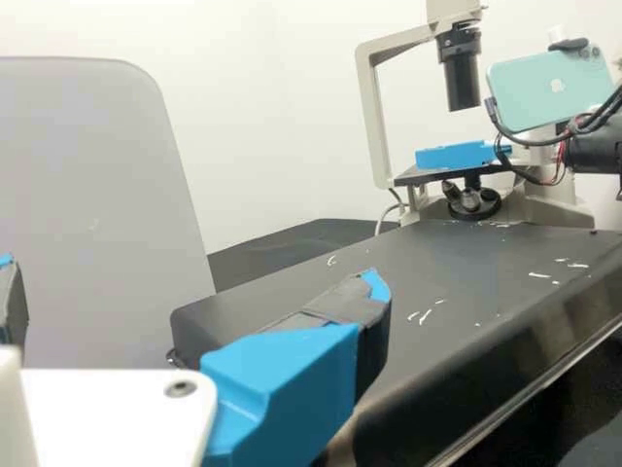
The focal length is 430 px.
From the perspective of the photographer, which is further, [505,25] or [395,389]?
[505,25]

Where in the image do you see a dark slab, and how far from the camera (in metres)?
(466, 282), 0.341 metres

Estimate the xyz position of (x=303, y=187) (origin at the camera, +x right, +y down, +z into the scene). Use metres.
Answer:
(-0.017, -0.159, 1.443)

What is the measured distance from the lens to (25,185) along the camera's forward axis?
36.6cm

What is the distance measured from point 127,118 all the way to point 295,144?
1020mm

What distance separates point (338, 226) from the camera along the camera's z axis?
127.2cm

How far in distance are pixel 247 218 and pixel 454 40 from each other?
0.835 meters

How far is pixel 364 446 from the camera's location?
201 millimetres

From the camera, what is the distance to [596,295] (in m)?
0.310

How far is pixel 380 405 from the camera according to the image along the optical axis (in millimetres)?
213

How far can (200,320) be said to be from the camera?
0.383 meters

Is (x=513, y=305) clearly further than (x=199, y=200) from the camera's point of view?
No

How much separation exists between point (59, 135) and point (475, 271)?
374mm

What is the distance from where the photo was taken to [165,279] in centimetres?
44.3

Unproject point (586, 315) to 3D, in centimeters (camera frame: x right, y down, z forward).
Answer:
(18.9, 5.5, 30.0)

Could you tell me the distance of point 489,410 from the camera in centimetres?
24.3

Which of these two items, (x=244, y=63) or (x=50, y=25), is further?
(x=244, y=63)

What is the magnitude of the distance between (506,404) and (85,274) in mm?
349
